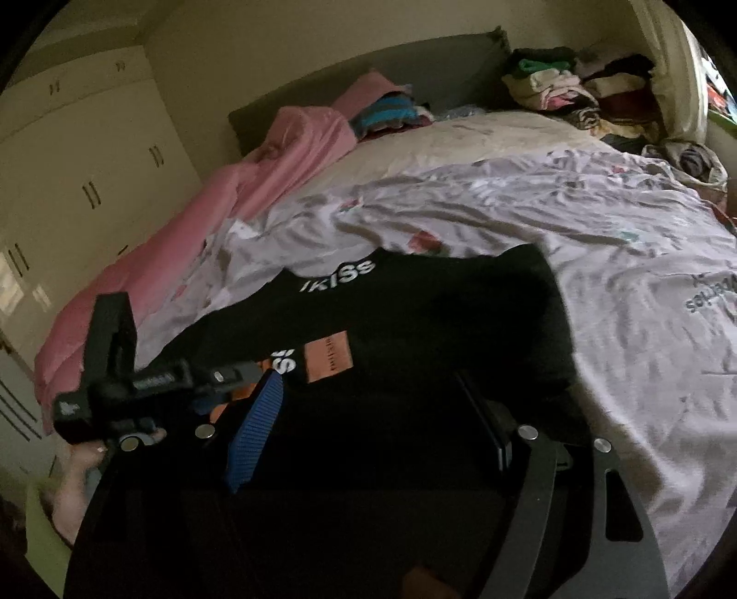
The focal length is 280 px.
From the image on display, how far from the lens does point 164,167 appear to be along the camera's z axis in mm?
1886

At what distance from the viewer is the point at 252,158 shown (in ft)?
4.162

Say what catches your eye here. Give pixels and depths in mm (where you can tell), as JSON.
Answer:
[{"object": "pale crumpled bedsheet", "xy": [622, 277]}, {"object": "band", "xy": [415, 313]}, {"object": "small pink tag", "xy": [327, 356], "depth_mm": 238}]

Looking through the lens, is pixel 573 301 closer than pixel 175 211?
Yes

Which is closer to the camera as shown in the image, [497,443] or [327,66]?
[497,443]

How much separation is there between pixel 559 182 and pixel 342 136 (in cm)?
111.3

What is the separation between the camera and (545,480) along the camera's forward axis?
0.164 ft

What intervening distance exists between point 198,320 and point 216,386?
0.808 ft

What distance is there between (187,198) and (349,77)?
1.840m

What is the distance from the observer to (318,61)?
150.3 centimetres

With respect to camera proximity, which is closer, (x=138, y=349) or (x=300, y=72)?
(x=138, y=349)

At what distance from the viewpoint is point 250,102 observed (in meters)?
1.737

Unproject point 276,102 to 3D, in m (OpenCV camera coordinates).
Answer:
(-0.660, -1.464, 1.625)

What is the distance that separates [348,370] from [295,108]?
5.011 ft

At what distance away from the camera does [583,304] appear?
199 millimetres

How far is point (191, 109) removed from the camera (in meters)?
1.793

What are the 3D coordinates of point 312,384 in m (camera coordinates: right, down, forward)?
(-0.043, 0.066, 0.218)

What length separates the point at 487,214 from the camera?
350 mm
